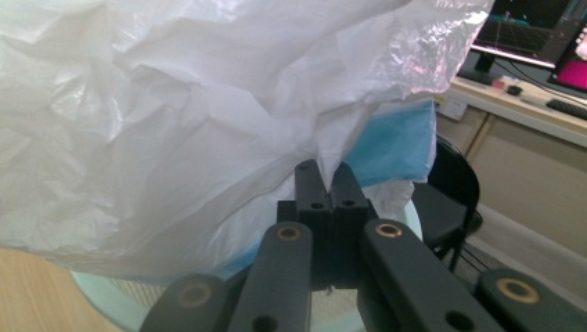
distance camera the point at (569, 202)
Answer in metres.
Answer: 1.265 m
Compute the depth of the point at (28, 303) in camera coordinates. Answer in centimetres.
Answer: 38.8 cm
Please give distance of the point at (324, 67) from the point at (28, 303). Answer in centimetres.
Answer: 50.0 cm
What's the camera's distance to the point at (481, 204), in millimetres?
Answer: 1524 mm
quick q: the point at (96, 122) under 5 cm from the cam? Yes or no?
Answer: no
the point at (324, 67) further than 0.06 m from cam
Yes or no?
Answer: yes
